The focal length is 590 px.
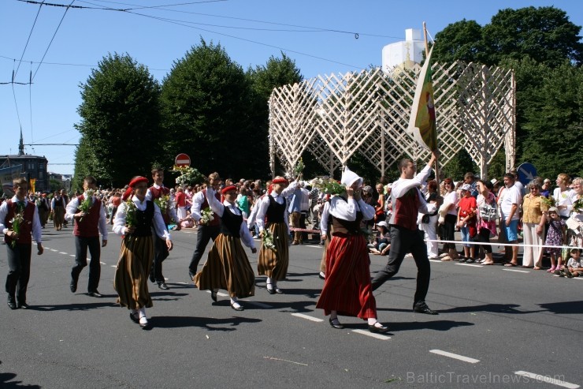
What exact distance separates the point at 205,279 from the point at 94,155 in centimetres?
2894

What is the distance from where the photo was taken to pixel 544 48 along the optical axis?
4469 centimetres

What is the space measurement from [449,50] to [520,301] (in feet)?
133

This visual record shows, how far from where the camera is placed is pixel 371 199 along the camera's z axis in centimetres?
1489

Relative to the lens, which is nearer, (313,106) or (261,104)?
(313,106)

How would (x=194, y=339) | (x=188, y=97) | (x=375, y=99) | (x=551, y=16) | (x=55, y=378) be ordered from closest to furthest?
(x=55, y=378), (x=194, y=339), (x=375, y=99), (x=188, y=97), (x=551, y=16)

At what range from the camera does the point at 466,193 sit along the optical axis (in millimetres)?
13375

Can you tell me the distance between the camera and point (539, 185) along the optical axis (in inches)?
485

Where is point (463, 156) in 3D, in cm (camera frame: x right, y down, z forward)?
(1126, -247, 3866)

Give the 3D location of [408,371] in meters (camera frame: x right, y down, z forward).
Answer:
(1.06, 1.60, 5.35)

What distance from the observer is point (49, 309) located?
849 cm

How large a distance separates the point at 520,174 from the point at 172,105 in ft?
82.2

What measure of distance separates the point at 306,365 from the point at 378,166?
74.4 feet

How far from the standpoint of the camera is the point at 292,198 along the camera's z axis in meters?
17.0

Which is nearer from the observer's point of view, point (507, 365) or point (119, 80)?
point (507, 365)

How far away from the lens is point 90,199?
941 cm

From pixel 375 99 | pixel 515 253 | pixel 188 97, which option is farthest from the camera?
pixel 188 97

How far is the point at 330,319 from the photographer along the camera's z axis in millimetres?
7051

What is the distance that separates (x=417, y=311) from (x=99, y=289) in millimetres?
5406

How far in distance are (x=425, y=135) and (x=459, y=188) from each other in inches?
263

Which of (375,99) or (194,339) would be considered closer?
(194,339)

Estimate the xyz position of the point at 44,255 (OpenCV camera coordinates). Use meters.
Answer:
(-6.51, 1.60, 15.59)

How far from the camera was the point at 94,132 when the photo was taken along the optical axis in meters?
34.4
